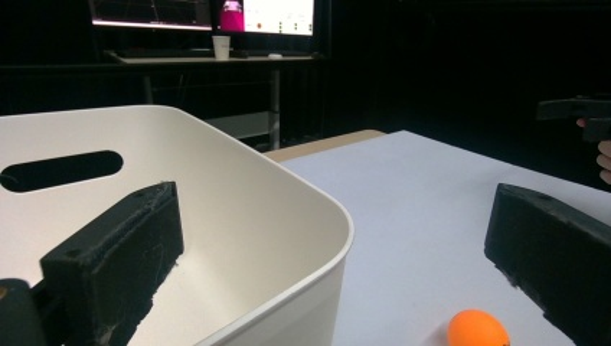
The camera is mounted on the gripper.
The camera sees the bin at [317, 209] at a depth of 6 in.
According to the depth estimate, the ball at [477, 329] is 9 in from the camera.
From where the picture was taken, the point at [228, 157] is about 9 in away.
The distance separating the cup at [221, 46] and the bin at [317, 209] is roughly 56 in.
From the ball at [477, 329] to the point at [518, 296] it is 4 in.
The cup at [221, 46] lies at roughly 55 in from the camera.
